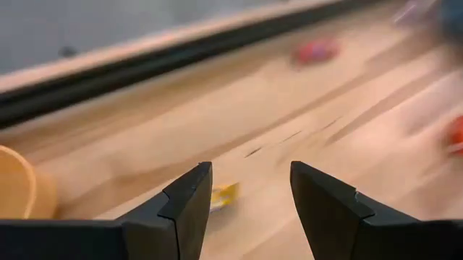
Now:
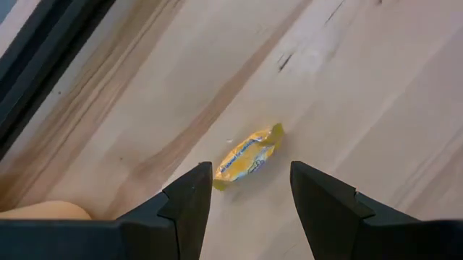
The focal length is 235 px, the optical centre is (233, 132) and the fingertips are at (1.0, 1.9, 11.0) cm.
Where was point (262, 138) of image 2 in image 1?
[222, 189]
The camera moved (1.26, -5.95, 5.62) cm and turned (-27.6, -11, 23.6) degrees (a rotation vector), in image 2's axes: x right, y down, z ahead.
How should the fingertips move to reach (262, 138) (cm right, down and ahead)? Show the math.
In image 1: (222, 189)
Lens distortion: small
Corrected for the turn = (222, 189) rotated by (27.6, 11, -23.6) degrees = (267, 66)
Shift in y = 66 - 138 = -72 px
Pixels from centre = 66 - 132 = -66 px
Depth = (focal length * move down - pixels from centre * move ahead) / shift = (235 * (-5.95) - (-66) * 5.62) / (-72) = (-1398.25 - (-370.92)) / (-72) = -1027.33 / (-72) = 14.3 cm
Right of the camera = (x - centre x) * depth / focal length = (262 - 233) * 14.3 / 235 = 1.8 cm
Down from the camera = (y - centre y) * depth / focal length = (138 - 132) * 14.3 / 235 = 0.4 cm
Offset = (right, down, depth) - fingertips = (1.8, 0.4, 14.3) - (1.0, 1.9, 11.0) = (0.8, -1.5, 3.3) cm
Between the fingers? no
